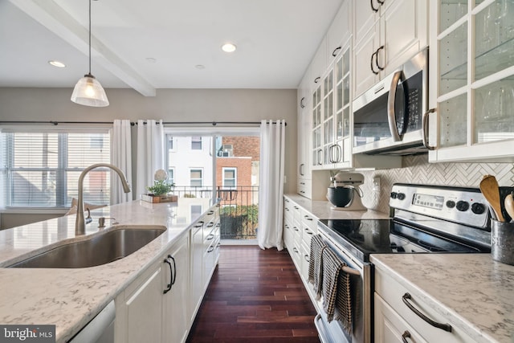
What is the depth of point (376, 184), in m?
2.020
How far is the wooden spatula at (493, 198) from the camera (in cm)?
85.3
